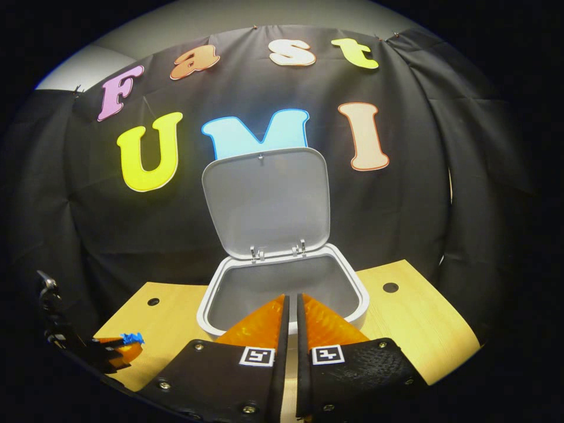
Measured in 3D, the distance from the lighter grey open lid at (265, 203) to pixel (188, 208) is 0.405 metres.
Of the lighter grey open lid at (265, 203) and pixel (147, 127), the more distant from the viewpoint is pixel (147, 127).
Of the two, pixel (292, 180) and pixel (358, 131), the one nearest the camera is pixel (292, 180).
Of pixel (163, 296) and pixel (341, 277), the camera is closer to pixel (341, 277).
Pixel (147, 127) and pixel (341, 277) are 0.802 metres apart.
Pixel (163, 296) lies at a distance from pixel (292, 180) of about 0.677 metres.
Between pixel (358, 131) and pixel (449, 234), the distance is 0.674 metres.
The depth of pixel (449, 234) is 0.611 metres.
